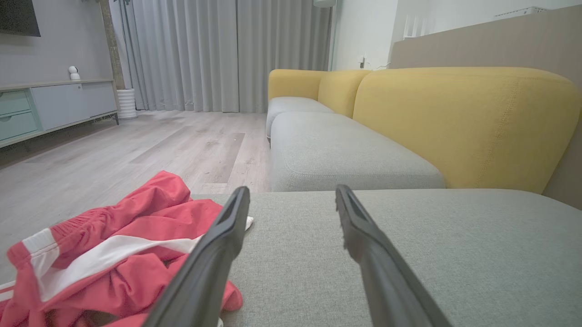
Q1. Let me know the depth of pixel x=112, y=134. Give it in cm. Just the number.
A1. 217.3

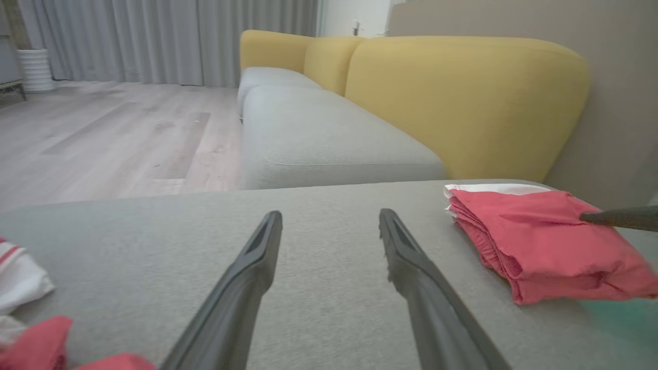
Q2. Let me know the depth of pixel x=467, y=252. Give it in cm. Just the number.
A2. 29.4

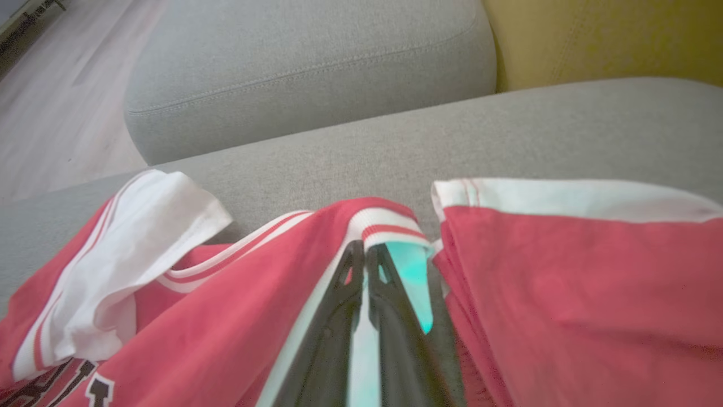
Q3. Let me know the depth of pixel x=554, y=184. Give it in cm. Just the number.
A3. 12.0

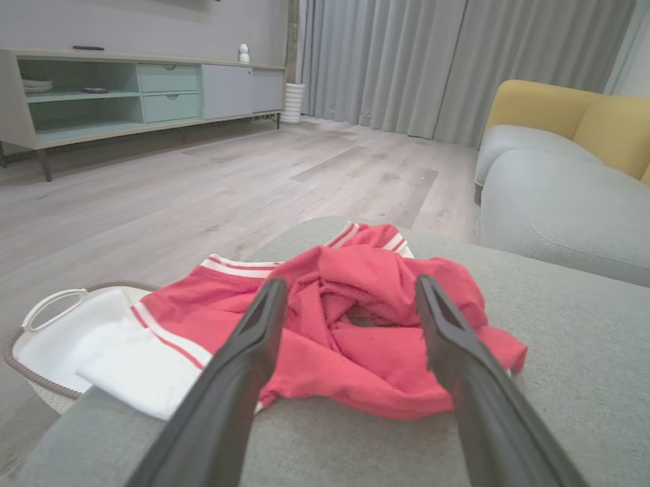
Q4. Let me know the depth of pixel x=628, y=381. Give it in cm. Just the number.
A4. 24.0

